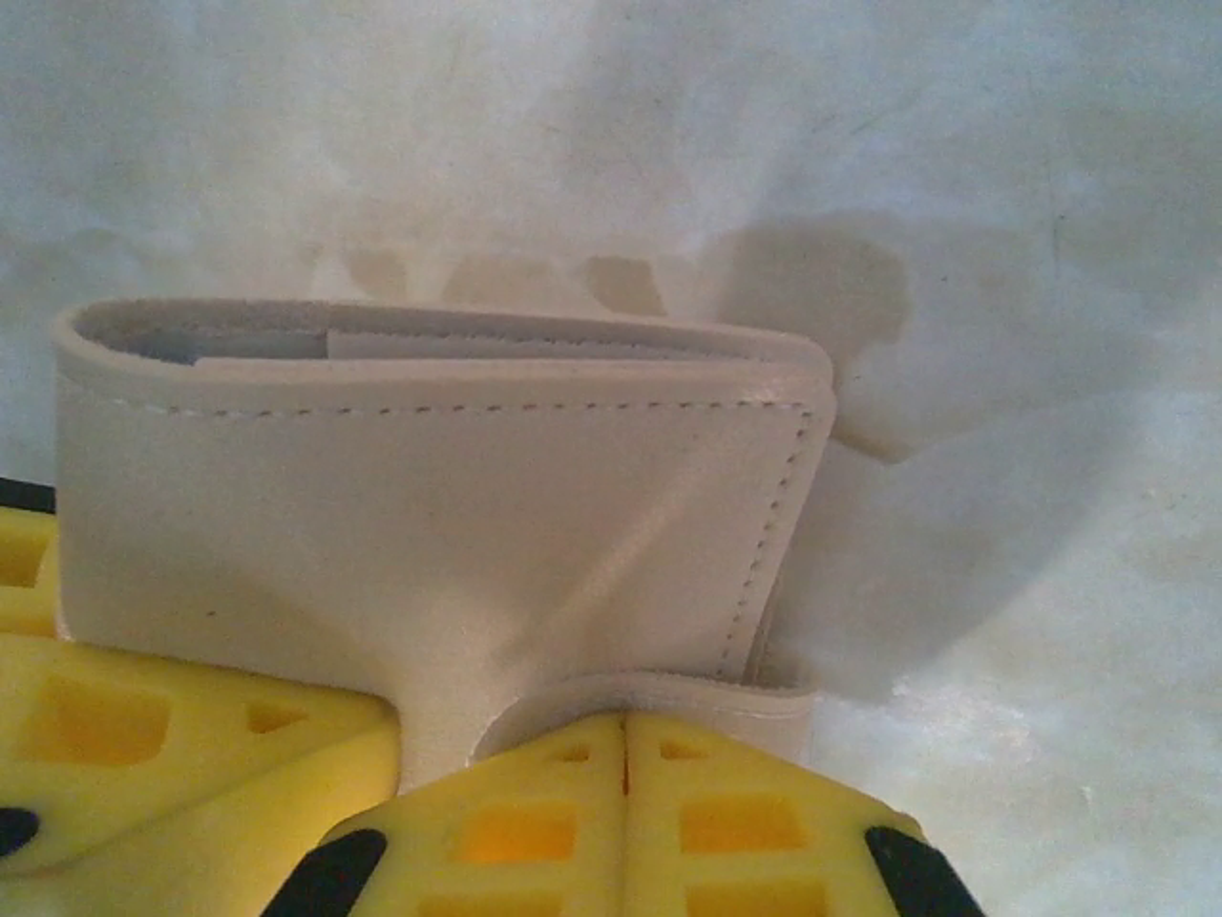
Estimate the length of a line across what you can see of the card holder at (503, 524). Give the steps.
Real size ~ 7.2 cm
Opposite edges: (62, 527), (777, 567)
Size in the image = sqrt((777 - 62)**2 + (567 - 527)**2) = 716 px
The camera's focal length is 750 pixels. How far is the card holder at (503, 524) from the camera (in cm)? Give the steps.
Distance from the camera = focal length * real size / size in the image = 750 * 7.2 / 716 = 7.5 cm
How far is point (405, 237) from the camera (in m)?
0.10
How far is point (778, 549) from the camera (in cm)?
8.8
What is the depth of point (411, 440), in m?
0.07
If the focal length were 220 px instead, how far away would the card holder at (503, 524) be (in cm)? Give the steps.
Distance from the camera = focal length * real size / size in the image = 220 * 7.2 / 716 = 2.2 cm
